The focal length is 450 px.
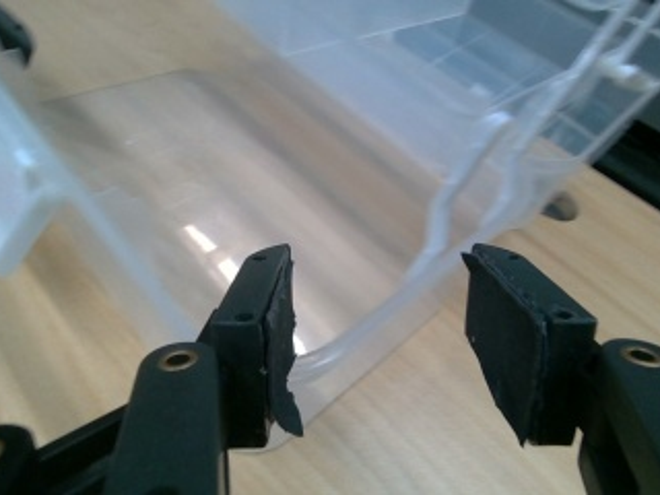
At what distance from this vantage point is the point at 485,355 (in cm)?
9.0

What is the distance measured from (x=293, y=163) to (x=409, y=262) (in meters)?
0.12

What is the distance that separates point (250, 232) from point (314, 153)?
0.10 meters

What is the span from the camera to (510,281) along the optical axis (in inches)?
3.22

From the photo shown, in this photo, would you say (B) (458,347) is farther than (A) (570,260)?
No

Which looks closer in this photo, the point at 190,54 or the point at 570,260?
the point at 570,260

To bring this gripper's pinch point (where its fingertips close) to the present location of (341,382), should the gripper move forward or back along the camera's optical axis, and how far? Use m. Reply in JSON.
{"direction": "forward", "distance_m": 0.131}

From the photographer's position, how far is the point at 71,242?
0.27m

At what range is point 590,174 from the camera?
41.9 centimetres

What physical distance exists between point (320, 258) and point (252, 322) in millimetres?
221

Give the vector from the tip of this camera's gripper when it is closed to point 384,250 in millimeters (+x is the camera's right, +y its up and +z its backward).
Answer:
(26, 4, -196)

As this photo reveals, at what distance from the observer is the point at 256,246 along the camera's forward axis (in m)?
0.29

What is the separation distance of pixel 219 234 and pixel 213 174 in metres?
0.06

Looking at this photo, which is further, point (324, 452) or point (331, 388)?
point (331, 388)

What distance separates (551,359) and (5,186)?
22.0 cm

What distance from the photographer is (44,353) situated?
8.85 inches

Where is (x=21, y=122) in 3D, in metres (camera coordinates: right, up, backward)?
(-0.124, 0.050, -0.183)

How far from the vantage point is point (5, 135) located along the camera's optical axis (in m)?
0.18

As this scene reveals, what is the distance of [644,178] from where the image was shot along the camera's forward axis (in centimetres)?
164.4

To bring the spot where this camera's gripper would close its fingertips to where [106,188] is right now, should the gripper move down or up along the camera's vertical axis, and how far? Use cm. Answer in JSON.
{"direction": "up", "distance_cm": 4.5}

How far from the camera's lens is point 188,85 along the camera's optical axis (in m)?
0.39

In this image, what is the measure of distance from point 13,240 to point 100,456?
15.8 cm

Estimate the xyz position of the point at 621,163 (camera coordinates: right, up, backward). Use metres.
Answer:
(1.122, 0.321, -1.677)

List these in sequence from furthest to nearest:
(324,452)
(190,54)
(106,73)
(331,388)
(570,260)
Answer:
(190,54), (106,73), (570,260), (331,388), (324,452)

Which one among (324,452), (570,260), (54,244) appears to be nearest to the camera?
(324,452)

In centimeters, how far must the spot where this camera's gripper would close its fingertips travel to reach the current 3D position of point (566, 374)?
5.1

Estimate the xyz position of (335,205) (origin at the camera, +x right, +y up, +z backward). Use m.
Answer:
(0.004, 0.031, -0.326)
